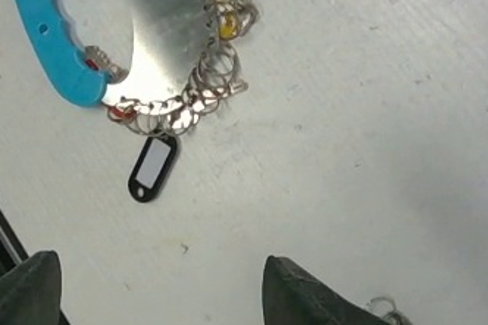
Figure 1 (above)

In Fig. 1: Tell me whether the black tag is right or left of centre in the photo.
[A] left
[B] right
[A]
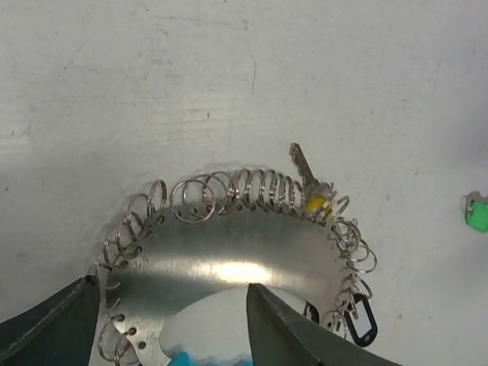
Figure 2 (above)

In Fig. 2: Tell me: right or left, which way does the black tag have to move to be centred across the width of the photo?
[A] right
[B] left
[B]
